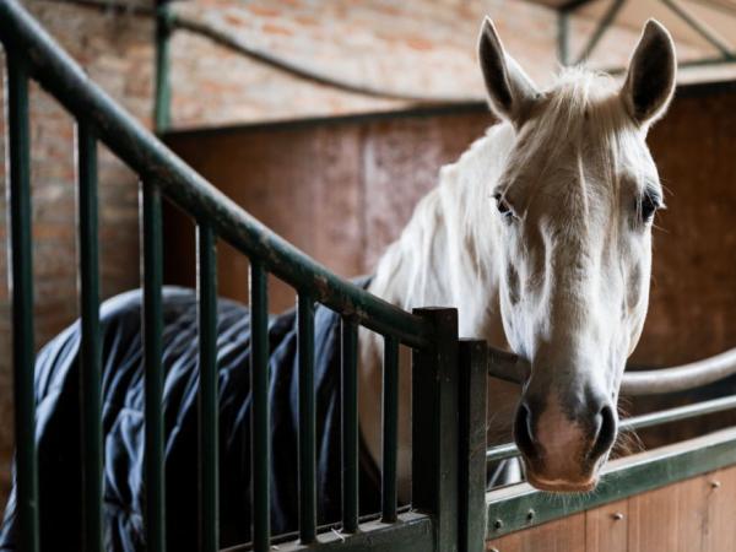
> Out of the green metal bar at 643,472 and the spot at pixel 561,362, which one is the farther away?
green metal bar at 643,472
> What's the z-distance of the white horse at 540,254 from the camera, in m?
1.76
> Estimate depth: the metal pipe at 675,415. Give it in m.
2.06
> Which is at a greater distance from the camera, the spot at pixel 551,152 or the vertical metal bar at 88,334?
spot at pixel 551,152
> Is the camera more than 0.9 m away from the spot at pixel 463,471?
Yes
